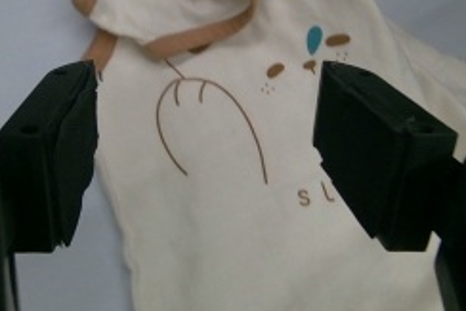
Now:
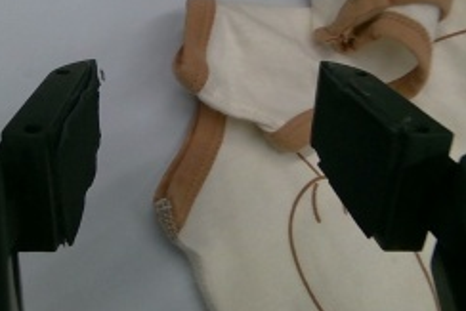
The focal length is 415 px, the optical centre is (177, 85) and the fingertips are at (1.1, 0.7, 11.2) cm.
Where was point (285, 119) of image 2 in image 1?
[155, 36]
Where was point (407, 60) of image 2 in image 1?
out of view
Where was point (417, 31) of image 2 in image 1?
out of view
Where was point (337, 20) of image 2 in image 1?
out of view
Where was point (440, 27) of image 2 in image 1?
out of view
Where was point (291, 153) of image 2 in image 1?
[161, 61]
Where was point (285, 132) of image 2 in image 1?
[154, 44]
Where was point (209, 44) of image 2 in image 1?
out of view
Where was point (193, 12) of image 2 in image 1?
out of view
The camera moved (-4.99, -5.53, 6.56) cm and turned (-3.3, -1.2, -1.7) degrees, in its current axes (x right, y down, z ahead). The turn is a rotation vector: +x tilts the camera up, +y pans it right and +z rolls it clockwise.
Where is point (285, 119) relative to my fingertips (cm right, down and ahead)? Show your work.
Match in image 1: (155, 36)
Lens distortion: small
Without the rotation = (155, 36) rotated by (3.3, 1.2, 1.7) degrees = (165, 11)
Disparity in x = 165 - 285 = -120 px
Pixels from centre = 165 - 177 = -12 px
Depth = (focal length · move right - pixels from centre · move ahead) / disparity = (415 · (-4.99) - (-12) · 6.56) / (-120) = (-2070.85 - (-78.72)) / (-120) = -1992.13 / (-120) = 16.6 cm
Right of the camera = (x - centre x) · depth / focal length = (285 - 177) · 16.6 / 415 = 4.3 cm
Down from the camera = (y - centre y) · depth / focal length = (119 - 85) · 16.6 / 415 = 1.4 cm
From the fingertips = (right, down, depth) - fingertips = (4.3, 1.4, 16.6) - (1.1, 0.7, 11.2) = (3.2, 0.7, 5.4) cm
Between the fingers? no
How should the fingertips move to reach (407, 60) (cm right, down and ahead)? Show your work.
Match in image 1: out of view, so can't triangulate
Estimated depth ≈ 17.3 cm
Right of the camera = (x - centre x) · depth / focal length = (407 - 177) · 17.3 / 415 = 9.6 cm
Down from the camera = (y - centre y) · depth / focal length = (60 - 85) · 17.3 / 415 = -1.0 cm
From the fingertips = (right, down, depth) - fingertips = (9.6, -1.0, 17.3) - (1.1, 0.7, 11.2) = (8.5, -1.7, 6.1) cm
Between the fingers? no
